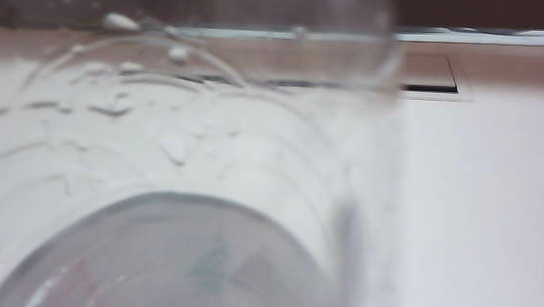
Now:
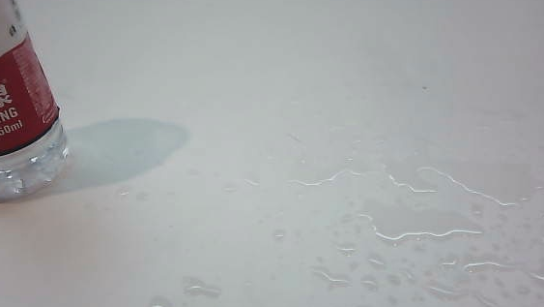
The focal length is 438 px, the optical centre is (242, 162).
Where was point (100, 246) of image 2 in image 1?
out of view
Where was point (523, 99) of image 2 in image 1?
out of view
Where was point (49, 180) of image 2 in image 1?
out of view
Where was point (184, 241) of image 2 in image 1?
out of view
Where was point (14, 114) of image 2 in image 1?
out of view
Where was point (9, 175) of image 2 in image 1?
out of view
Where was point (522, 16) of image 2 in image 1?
out of view
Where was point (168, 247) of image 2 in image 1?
out of view
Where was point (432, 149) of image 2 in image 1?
out of view
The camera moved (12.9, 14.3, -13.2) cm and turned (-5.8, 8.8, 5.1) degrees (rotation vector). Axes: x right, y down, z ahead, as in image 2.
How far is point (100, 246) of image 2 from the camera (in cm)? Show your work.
Match in image 1: out of view, so can't triangulate
Depth by eye: about 24.2 cm
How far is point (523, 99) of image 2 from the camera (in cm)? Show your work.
Match in image 1: out of view, so can't triangulate
Depth by eye: about 33.1 cm
